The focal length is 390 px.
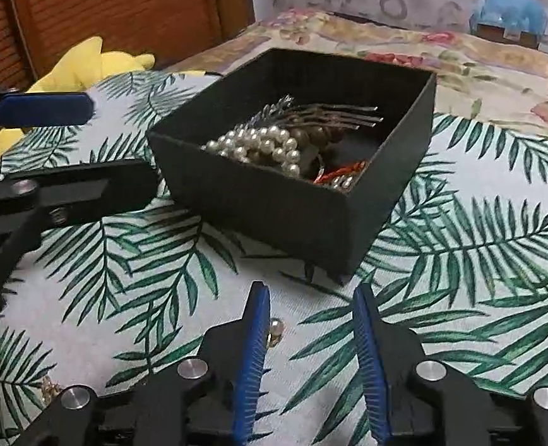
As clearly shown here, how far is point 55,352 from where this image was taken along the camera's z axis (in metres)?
0.179

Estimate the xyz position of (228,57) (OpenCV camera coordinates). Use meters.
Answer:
(-0.142, -0.482, 1.069)

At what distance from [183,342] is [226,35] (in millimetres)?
1413

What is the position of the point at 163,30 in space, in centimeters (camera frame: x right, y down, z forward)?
(-36.8, -60.8, 110.3)

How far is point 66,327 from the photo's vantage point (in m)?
0.190

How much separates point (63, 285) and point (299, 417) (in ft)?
0.525

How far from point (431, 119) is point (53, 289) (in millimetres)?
261

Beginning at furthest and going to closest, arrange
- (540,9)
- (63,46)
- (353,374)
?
(540,9), (63,46), (353,374)

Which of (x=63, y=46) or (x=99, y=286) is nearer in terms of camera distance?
(x=99, y=286)

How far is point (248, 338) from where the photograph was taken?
92 mm

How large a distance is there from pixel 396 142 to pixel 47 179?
149 mm

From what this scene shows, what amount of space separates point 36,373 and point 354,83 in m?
0.264

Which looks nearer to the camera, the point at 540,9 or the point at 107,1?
the point at 107,1

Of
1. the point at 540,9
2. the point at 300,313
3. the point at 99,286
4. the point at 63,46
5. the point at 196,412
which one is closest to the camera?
the point at 196,412

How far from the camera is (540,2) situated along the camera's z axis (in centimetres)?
130.3

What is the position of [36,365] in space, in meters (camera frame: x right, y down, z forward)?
(-0.132, 0.079, 0.174)

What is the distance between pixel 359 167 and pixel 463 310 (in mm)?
108

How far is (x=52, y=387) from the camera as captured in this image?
16.3 centimetres

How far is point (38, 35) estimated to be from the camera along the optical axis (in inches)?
30.15

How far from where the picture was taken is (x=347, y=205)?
150mm

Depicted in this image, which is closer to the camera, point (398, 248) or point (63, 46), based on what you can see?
point (398, 248)

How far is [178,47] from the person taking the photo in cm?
118.4

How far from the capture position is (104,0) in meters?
0.885
